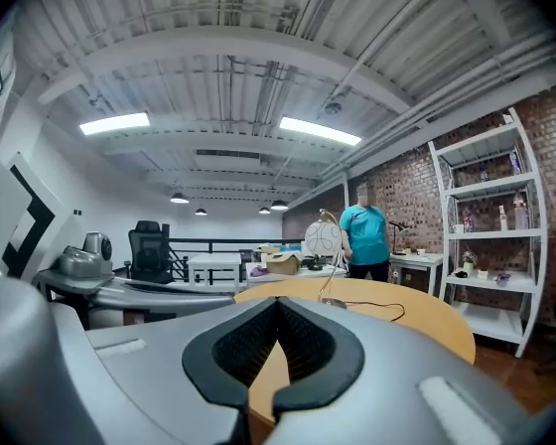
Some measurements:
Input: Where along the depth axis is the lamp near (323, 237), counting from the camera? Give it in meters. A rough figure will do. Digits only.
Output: 0.5
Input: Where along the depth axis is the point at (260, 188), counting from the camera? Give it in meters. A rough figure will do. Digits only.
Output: 4.9
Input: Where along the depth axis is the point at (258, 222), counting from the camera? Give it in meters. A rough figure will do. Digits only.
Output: 5.0
